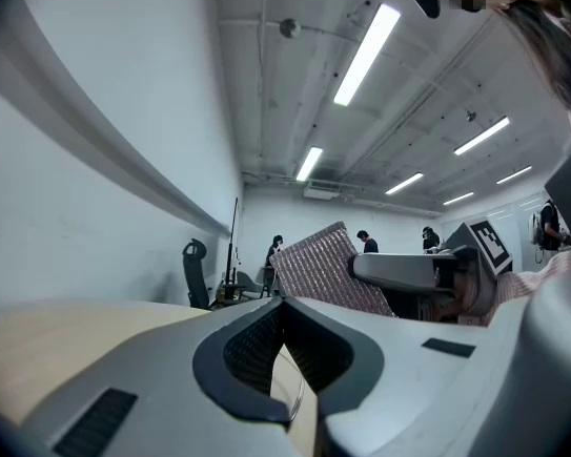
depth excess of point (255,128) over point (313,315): 2.4 meters.
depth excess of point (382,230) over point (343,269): 4.9 meters.
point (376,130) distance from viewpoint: 2.6 meters.
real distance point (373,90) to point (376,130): 1.0 meters.
